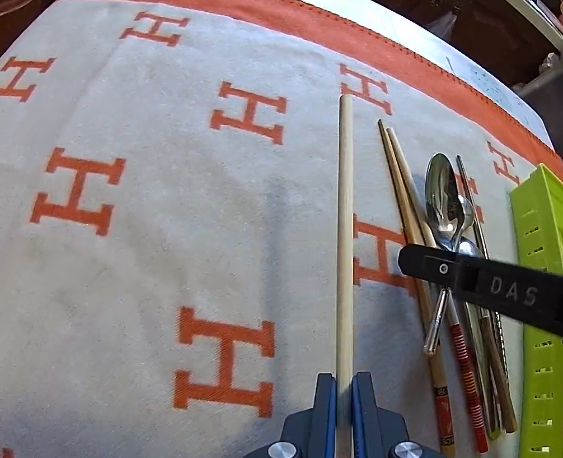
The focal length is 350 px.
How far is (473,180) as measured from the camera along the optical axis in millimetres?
270

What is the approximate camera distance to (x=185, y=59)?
21.6cm

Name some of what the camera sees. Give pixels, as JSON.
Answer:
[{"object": "pale chopstick", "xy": [345, 232]}]

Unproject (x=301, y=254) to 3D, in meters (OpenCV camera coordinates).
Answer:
(0.010, 0.013, 0.181)

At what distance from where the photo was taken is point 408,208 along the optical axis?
0.717 feet

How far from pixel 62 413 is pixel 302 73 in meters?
0.259

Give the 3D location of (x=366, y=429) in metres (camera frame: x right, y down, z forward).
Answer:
(0.021, 0.052, 0.078)

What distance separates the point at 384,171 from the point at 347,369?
0.516 ft

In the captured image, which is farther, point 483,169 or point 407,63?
point 407,63

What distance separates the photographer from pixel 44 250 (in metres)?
0.139

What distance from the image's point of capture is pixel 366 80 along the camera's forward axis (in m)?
0.272

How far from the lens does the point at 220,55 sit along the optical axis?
228 millimetres

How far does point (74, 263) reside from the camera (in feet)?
0.465

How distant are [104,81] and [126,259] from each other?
0.125 metres

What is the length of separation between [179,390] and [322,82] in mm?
229

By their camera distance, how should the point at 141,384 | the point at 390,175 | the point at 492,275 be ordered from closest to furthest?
the point at 492,275 → the point at 141,384 → the point at 390,175

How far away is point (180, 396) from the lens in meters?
0.133

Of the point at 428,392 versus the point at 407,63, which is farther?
the point at 407,63
